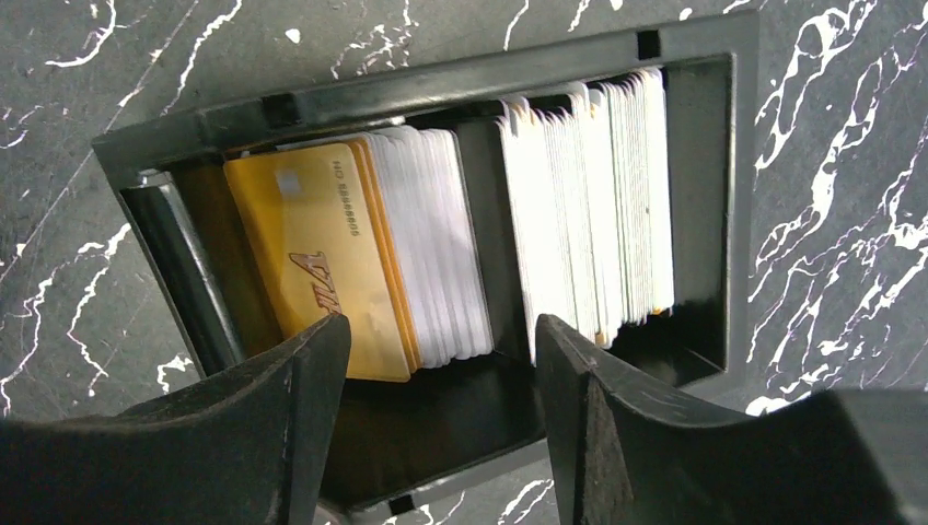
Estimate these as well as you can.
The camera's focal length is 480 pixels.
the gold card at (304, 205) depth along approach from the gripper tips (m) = 0.030
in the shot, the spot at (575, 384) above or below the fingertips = below
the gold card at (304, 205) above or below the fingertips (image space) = above
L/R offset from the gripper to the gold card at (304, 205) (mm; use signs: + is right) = -43
